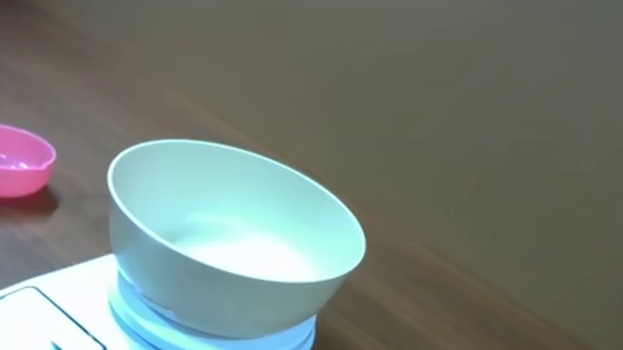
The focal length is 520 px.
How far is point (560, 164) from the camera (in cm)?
57.2
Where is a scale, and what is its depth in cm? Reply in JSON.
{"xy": [42, 341], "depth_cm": 27.9}
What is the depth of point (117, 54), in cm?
80.1
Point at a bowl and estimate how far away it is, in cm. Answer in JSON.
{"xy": [239, 241], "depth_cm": 39.9}
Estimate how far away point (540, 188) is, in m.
0.587
